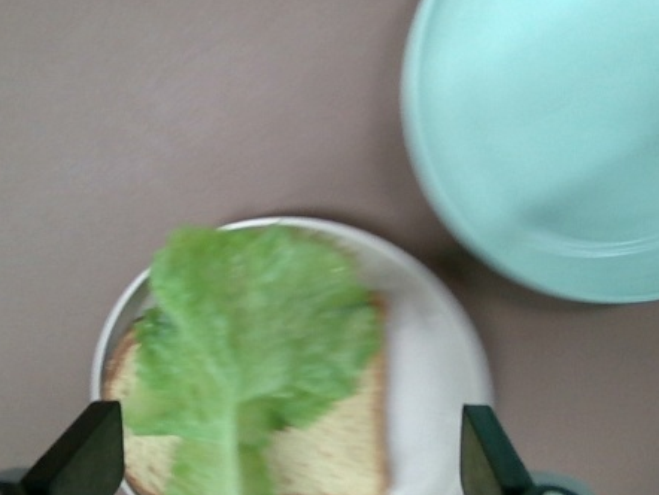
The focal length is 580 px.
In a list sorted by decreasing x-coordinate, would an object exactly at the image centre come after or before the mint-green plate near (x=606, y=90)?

After

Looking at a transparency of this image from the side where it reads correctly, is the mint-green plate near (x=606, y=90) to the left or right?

Right

